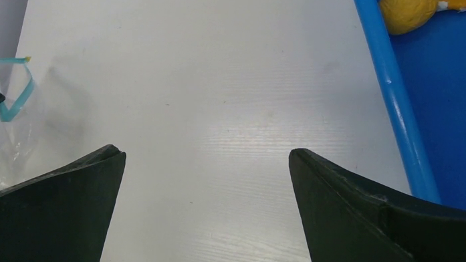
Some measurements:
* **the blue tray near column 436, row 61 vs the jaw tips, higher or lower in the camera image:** higher
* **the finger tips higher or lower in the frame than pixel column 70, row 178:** higher
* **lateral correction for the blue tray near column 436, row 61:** right
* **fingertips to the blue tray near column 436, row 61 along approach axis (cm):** 18.5
